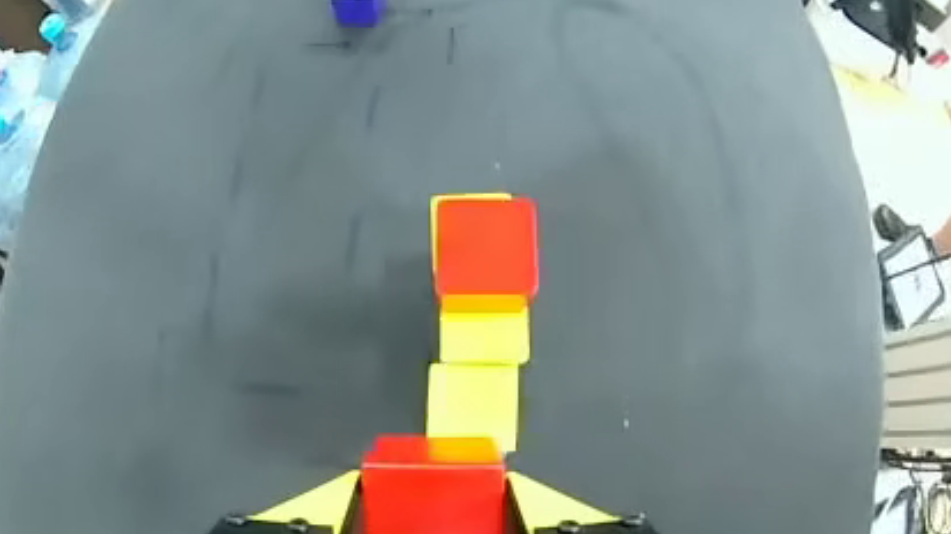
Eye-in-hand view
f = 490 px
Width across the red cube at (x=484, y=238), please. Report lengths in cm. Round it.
3 centimeters.
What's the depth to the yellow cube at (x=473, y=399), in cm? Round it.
16 centimeters.
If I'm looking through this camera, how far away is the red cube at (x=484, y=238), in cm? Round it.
14 centimeters.
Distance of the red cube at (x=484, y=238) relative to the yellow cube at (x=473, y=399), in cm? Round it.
6 centimeters.
